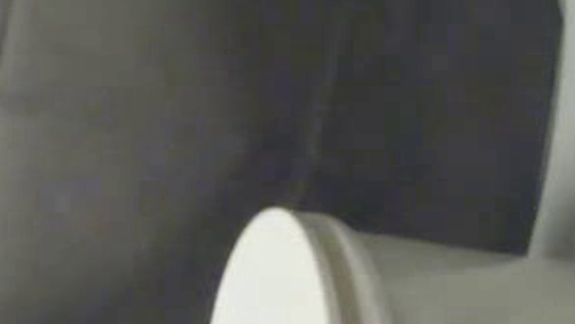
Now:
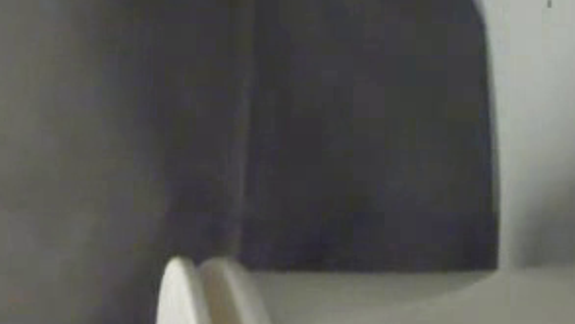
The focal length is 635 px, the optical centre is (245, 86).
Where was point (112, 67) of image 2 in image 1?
[216, 6]
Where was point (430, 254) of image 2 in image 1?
[471, 229]
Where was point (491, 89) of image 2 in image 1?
[557, 79]
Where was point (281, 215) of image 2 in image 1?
[345, 168]
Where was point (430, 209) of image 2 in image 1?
[479, 187]
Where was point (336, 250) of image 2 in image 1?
[389, 205]
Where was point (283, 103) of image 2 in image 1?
[368, 61]
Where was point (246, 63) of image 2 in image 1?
[341, 19]
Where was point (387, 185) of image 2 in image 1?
[446, 152]
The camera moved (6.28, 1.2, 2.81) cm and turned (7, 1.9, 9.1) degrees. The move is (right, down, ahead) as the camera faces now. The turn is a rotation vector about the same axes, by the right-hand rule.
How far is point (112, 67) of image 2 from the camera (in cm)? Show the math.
In image 1: (216, 6)
Lens distortion: too large to triangulate
Depth by eye: about 54.0 cm
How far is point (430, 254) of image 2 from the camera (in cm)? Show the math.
In image 1: (471, 229)
Lens distortion: too large to triangulate
Depth by eye: about 55.1 cm
